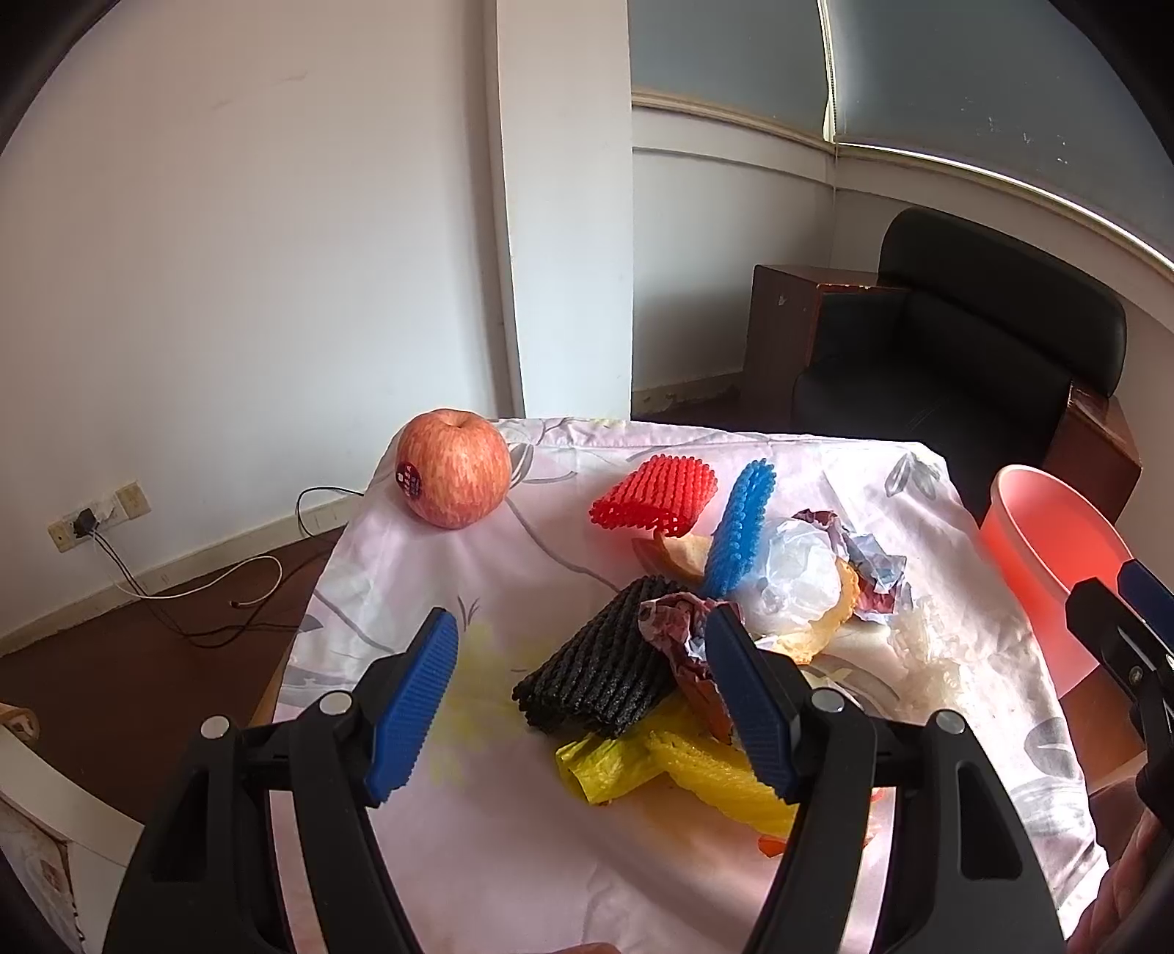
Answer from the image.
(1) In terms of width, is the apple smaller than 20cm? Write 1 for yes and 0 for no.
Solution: 1
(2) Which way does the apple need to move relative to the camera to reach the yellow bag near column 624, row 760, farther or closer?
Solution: closer
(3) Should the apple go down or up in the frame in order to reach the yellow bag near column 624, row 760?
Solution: down
